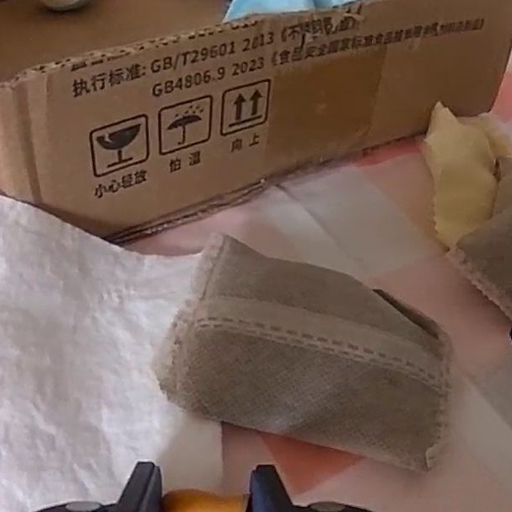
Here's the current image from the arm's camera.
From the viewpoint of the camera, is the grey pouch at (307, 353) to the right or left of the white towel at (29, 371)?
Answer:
right
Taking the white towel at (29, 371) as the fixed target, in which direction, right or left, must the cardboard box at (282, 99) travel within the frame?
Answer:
left
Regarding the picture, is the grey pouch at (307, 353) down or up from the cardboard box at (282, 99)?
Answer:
down
